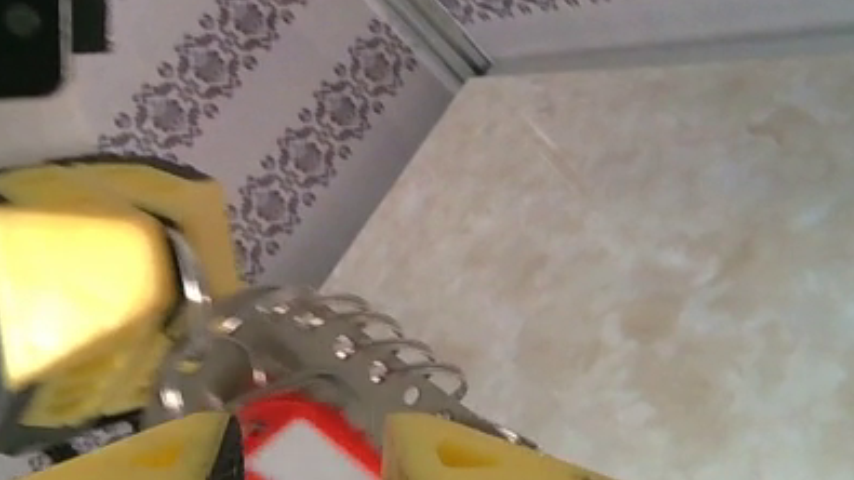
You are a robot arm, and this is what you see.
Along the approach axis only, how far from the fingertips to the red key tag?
2.8 cm
